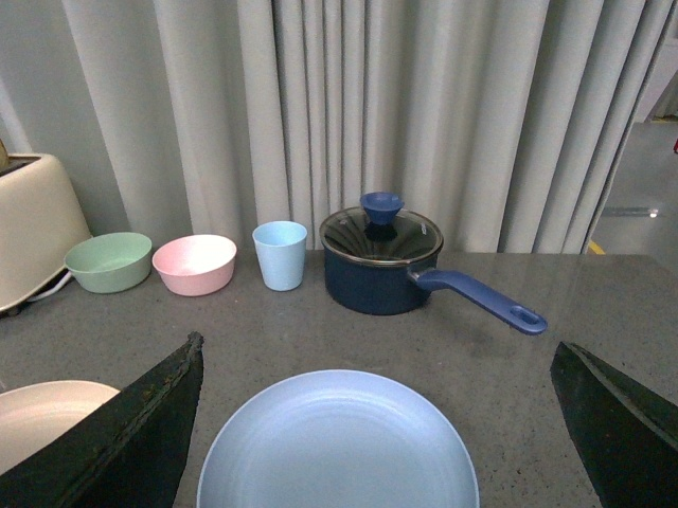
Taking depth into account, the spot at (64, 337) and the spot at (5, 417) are 14.5 cm apart.
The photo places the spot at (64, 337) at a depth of 52.0 cm.
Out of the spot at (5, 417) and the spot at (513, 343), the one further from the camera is the spot at (513, 343).
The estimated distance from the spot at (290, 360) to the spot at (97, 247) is 38.5 cm.
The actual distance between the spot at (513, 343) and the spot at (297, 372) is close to 26.7 cm.
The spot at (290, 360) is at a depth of 49.0 cm.
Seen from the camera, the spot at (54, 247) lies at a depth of 61.1 cm.
